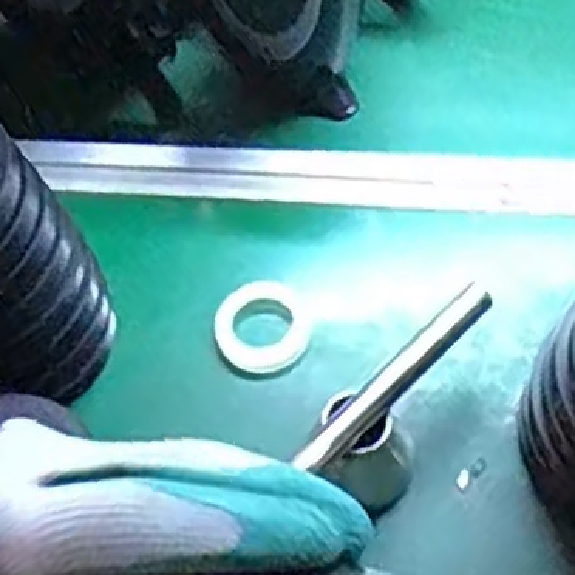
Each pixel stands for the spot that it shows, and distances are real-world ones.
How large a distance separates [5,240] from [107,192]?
175 mm

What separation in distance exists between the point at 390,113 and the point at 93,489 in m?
0.531

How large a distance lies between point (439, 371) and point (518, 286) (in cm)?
7.7

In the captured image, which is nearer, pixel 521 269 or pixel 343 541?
pixel 343 541

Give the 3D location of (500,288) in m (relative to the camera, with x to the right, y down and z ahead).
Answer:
(0.132, 0.001, 0.609)

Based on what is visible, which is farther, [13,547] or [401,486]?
[401,486]

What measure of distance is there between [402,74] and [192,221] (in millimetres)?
197

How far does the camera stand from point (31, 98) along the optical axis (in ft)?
2.432

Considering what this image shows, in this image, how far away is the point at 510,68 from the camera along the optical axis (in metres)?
0.747

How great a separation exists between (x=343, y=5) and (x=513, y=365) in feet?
0.899

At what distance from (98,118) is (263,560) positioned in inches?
22.15

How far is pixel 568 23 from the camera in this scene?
29.69 inches

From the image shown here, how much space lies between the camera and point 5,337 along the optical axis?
564 mm

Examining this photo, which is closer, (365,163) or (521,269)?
(521,269)

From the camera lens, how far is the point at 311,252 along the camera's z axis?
64.9 cm

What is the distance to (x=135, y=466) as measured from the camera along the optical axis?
25.4 cm

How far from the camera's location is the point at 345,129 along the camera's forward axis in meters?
0.729

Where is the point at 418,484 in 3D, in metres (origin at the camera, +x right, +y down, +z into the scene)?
(0.074, 0.111, 0.561)

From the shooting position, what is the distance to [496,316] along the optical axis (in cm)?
60.3

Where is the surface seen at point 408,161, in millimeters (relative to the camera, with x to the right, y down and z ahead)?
(87, -90, 700)

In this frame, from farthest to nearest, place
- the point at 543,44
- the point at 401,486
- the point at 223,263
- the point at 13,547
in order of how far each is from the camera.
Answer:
1. the point at 543,44
2. the point at 223,263
3. the point at 401,486
4. the point at 13,547

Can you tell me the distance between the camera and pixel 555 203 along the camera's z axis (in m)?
0.654

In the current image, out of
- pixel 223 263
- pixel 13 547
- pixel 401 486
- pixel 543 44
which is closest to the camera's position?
pixel 13 547
